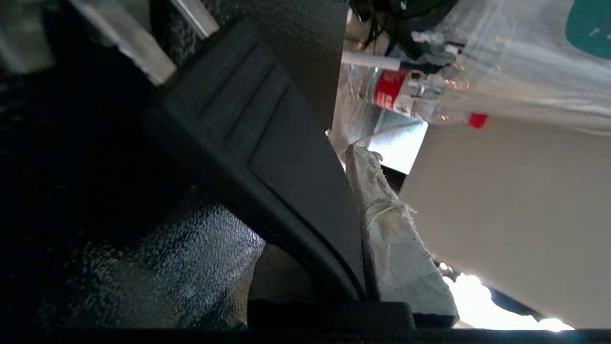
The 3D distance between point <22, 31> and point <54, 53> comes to 1.2 centimeters.
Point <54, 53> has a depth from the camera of 12.4 centimeters.
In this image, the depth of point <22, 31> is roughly 11.2 centimeters.
